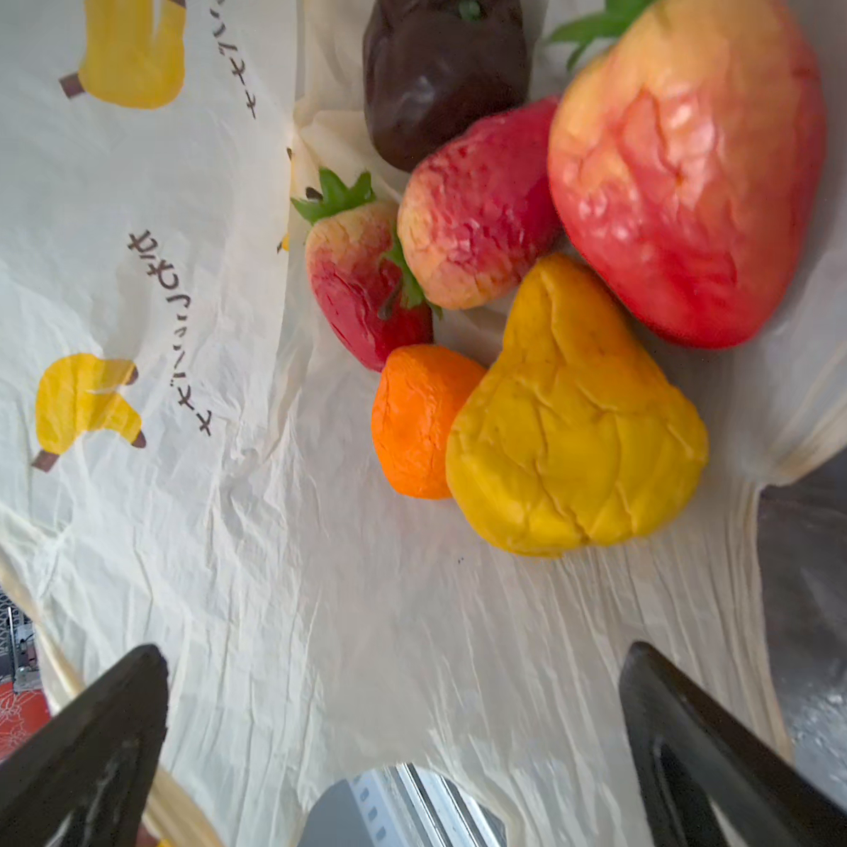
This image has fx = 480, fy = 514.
Distance from the end of the fingers to the tangerine @ 430,379, please. Answer in a sentence.
Answer: From the end effector fingertips to the tangerine @ 430,379 it is 10.6 cm.
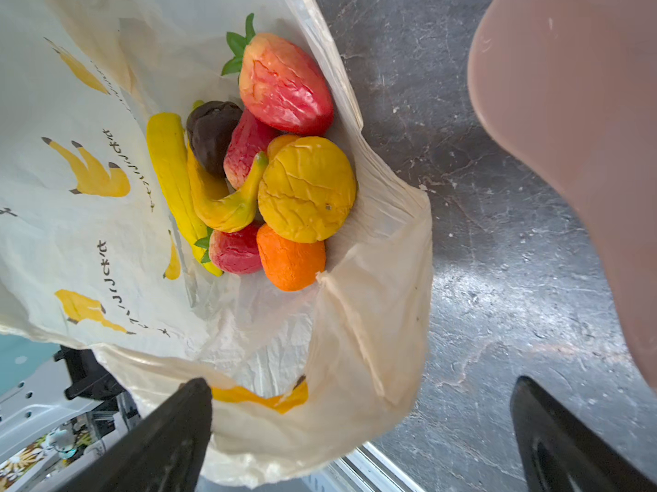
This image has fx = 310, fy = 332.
Distance from the end of the fingers to the wrinkled yellow round fruit @ 309,182, please. Answer in a sentence.
Answer: From the end effector fingertips to the wrinkled yellow round fruit @ 309,182 it is 13.0 cm.
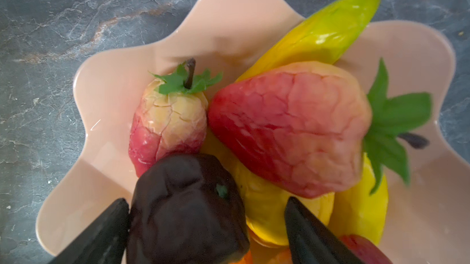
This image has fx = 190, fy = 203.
Distance from the end of the fingers to the pink plate @ 240,18, please. Answer in a sentence.
Answer: From the end effector fingertips to the pink plate @ 240,18 it is 10.9 cm.
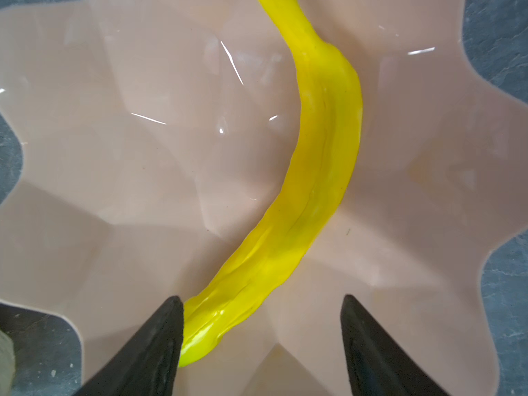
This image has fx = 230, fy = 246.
Distance from the end of the fingers to the yellow banana @ 264,262, please. Answer in a sentence.
Answer: From the end effector fingertips to the yellow banana @ 264,262 it is 4.8 cm.
